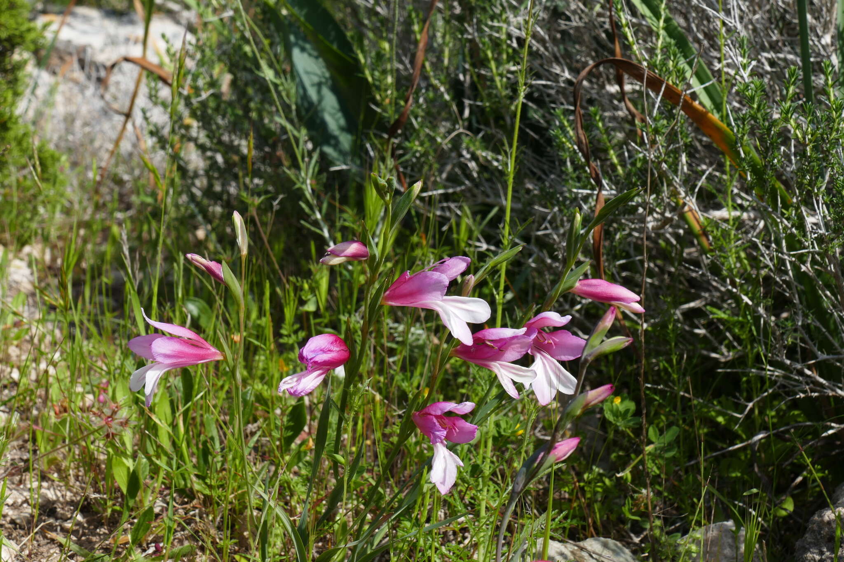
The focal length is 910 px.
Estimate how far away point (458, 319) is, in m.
0.41
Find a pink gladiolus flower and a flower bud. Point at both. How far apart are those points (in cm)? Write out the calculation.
Pink gladiolus flower: at (436, 297), depth ≈ 41.4 cm
Flower bud: at (608, 294), depth ≈ 44.6 cm
Gap across the image ≈ 8.4 cm
Depth gap = 44.6 - 41.4 = 3.2 cm
Total distance = √(gap across the image² + depth gap²) = √(8.4² + 3.2²) = 9.0 cm
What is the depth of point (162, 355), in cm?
41.7
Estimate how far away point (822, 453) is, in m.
0.66
